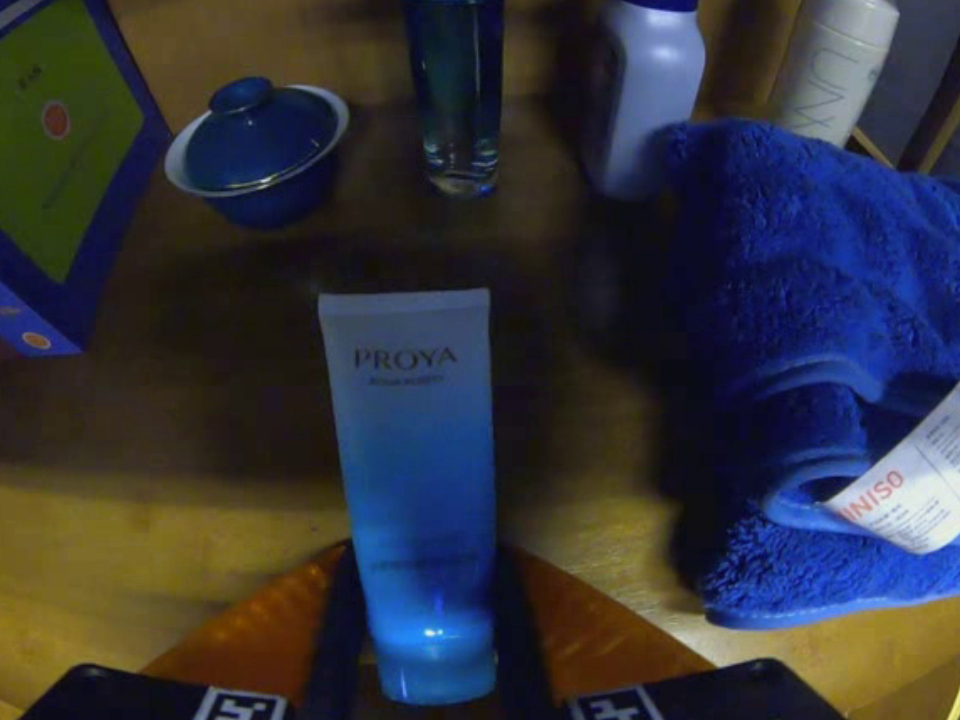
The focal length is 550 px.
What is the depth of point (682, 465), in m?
0.164
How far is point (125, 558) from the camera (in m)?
0.163
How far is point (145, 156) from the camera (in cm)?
27.4
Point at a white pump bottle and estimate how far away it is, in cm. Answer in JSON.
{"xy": [840, 61], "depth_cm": 14.7}
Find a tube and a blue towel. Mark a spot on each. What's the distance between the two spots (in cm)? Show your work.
Tube: pixel (443, 635), depth ≈ 11.8 cm
Blue towel: pixel (868, 287), depth ≈ 10.2 cm
Gap across the image ≈ 14.3 cm
Depth gap = 11.8 - 10.2 = 1.6 cm
Straight-line distance = sqrt(gap across the image^2 + depth gap^2) = sqrt(14.3^2 + 1.6^2) = 14.4 cm
